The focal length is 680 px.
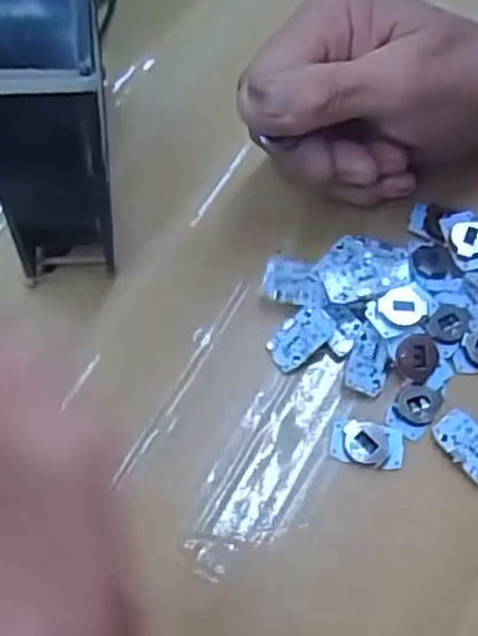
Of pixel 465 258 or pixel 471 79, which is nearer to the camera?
pixel 471 79

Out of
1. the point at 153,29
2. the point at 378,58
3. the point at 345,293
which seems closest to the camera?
the point at 378,58

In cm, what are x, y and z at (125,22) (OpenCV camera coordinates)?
(-6.1, -15.9, 38.0)

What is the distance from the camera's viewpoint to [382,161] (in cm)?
29.3

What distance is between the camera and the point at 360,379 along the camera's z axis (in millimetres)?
283

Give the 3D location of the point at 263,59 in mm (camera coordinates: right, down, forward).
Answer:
(9, -98, 266)

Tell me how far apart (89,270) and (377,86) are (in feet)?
0.478

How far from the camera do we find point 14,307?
309 mm

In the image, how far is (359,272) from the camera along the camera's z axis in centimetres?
29.5

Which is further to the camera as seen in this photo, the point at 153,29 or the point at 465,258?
the point at 153,29

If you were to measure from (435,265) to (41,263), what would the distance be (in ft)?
0.574

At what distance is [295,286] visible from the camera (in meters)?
0.297

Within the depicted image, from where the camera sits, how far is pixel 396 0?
0.266m

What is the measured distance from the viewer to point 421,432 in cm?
27.7

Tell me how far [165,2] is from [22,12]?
7.28 inches

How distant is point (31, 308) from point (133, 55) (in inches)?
5.97

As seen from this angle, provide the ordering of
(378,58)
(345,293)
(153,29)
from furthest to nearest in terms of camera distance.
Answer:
(153,29) > (345,293) > (378,58)

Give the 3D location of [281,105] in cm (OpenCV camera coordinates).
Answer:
(1.6, -7.8, 25.6)

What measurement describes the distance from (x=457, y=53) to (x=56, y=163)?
0.157 metres

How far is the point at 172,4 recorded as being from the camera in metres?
0.390

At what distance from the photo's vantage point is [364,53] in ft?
0.873

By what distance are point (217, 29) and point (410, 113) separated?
0.570 feet
